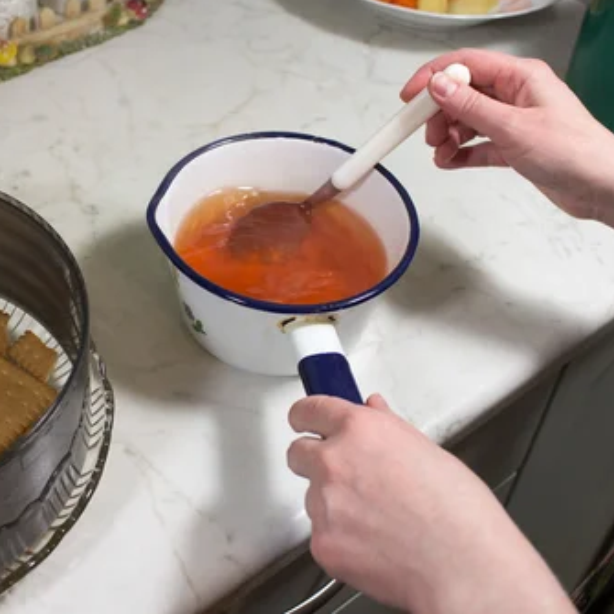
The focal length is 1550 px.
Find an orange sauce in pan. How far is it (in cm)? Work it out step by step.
Location: (283, 266)
Edge pixels: (176, 235), (387, 268)
Span in pixels = sqrt((387 - 176)**2 + (268 - 235)**2) = 214 px
True span ~ 11.5 cm
Distance from the camera = focal length * true span / span in pixels = 1550 * 11.5 / 214 = 83.3 cm
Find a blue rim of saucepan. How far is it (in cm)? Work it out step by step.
Location: (264, 303)
Edge pixels: (147, 208), (411, 255)
Span in pixels = sqrt((411 - 147)**2 + (255 - 208)**2) = 268 px
True span ~ 13.8 cm
Distance from the camera = focal length * true span / span in pixels = 1550 * 13.8 / 268 = 79.8 cm
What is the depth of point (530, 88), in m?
0.826
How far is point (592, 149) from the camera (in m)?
0.804
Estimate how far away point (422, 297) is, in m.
0.891
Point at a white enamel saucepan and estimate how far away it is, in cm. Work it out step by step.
Location: (275, 321)
Edge pixels: (250, 369), (323, 138)
Span in pixels = sqrt((323 - 250)**2 + (369 - 138)**2) = 242 px
True span ~ 12.8 cm
Distance from the camera = focal length * true span / span in pixels = 1550 * 12.8 / 242 = 82.0 cm
